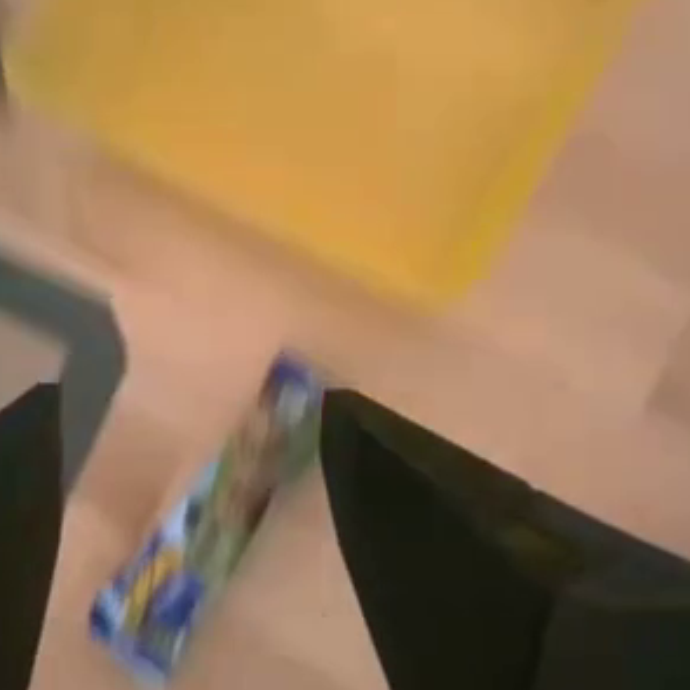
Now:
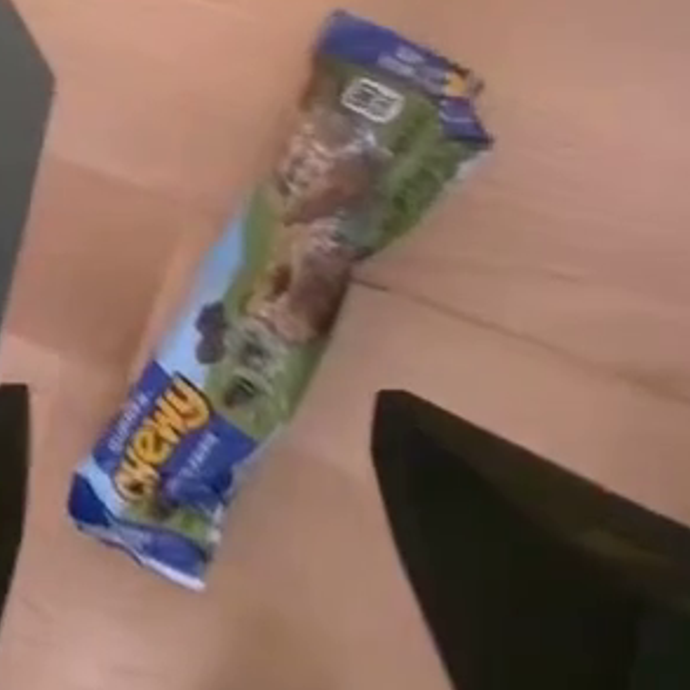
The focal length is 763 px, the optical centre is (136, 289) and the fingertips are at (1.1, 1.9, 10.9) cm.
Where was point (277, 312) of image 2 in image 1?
[229, 511]
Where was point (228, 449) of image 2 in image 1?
[192, 589]
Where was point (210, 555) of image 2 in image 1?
[172, 666]
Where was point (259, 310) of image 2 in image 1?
[220, 508]
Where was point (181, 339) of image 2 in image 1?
[176, 516]
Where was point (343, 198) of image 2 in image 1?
[271, 451]
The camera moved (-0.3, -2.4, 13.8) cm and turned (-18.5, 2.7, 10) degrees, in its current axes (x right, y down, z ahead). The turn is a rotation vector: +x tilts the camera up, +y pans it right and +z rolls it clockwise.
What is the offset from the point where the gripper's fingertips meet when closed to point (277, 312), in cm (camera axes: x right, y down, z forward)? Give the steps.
Same point in image 1: (229, 511)
Lens distortion: small
Corrected for the turn = (229, 511) rotated by (18.5, -2.7, -10) degrees = (204, 244)
Shift in x = 204 - 277 = -73 px
Pixels from centre = 204 - 136 = 68 px
Depth = (focal length · move right - pixels from centre · move ahead) / shift = (763 · (-0.3) - 68 · 13.8) / (-73) = (-228.9 - 938.4) / (-73) = -1167.3 / (-73) = 16.0 cm
Right of the camera = (x - centre x) · depth / focal length = (277 - 136) · 16.0 / 763 = 3.0 cm
Down from the camera = (y - centre y) · depth / focal length = (312 - 289) · 16.0 / 763 = 0.5 cm
From the fingertips = (right, down, depth) - fingertips = (3.0, 0.5, 16.0) - (1.1, 1.9, 10.9) = (1.9, -1.4, 5.1) cm
Between the fingers? no
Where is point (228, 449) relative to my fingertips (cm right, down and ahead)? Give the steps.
Same point in image 1: (192, 589)
Lens distortion: small
Corrected for the turn = (192, 589) rotated by (18.5, -2.7, -10) degrees = (180, 319)
Shift in y = 319 - 449 = -130 px
Pixels from centre = 319 - 289 = 30 px
Depth = (focal length · move down - pixels from centre · move ahead) / shift = (763 · (-2.4) - 30 · 13.8) / (-130) = (-1831.2 - 414) / (-130) = -2245.2 / (-130) = 17.3 cm
Right of the camera = (x - centre x) · depth / focal length = (228 - 136) · 17.3 / 763 = 2.1 cm
Down from the camera = (y - centre y) · depth / focal length = (449 - 289) · 17.3 / 763 = 3.6 cm
From the fingertips = (right, down, depth) - fingertips = (2.1, 3.6, 17.3) - (1.1, 1.9, 10.9) = (1.0, 1.7, 6.4) cm
Between the fingers? no
